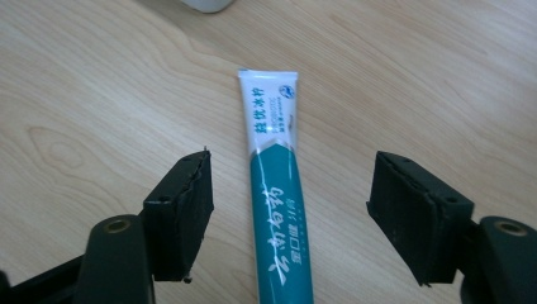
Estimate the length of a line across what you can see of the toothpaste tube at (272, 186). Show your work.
Real size ≈ 3.0 cm
Edge pixels: (251, 188), (299, 184)
Size in the image = sqrt((299 - 251)^2 + (188 - 184)^2) = 48 px
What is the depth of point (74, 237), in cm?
16.7
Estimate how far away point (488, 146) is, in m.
0.22
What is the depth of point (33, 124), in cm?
18.9
